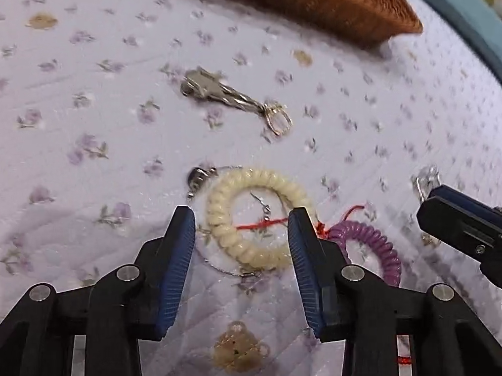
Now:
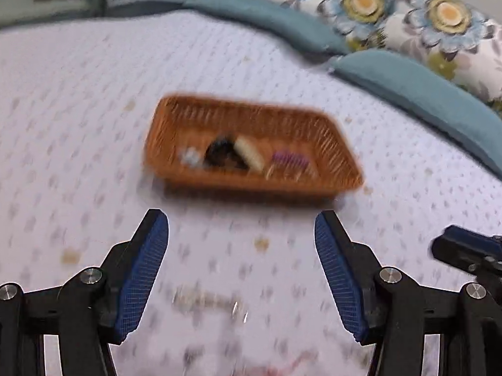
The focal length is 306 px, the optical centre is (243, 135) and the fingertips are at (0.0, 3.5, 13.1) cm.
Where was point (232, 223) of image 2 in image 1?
[268, 26]
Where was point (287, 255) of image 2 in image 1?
[336, 80]
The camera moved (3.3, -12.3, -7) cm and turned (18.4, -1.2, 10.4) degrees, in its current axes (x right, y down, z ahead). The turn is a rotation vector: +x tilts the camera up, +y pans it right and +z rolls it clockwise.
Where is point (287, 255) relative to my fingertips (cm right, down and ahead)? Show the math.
Match in image 1: (336, 80)
Lens distortion: too large to triangulate
Estimated depth: about 33.8 cm
Right of the camera: about 5.2 cm
Down from the camera: about 14.2 cm
From the fingertips = (right, down, depth) - fingertips = (5.2, 14.2, 33.8) - (0.0, 3.5, 13.1) = (5.2, 10.7, 20.7) cm
Between the fingers? no
